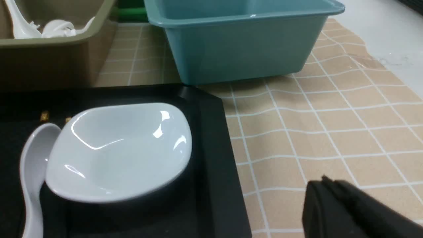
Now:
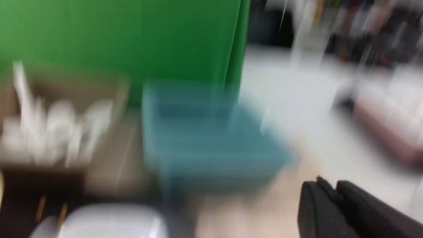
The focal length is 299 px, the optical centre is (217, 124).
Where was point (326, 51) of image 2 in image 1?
out of view
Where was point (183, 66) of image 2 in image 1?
out of view
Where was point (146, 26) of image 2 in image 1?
out of view
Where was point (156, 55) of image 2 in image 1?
out of view
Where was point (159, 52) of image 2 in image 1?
out of view
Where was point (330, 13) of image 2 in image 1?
out of view
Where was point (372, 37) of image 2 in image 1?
out of view
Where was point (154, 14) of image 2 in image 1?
out of view
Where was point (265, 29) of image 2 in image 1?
out of view
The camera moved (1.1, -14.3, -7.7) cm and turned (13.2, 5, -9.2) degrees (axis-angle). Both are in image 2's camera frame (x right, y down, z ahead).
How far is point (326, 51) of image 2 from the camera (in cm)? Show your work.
In image 1: out of view, so can't triangulate
Depth ≈ 325.3 cm
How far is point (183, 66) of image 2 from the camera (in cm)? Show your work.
In image 1: out of view, so can't triangulate
Depth ≈ 67.8 cm
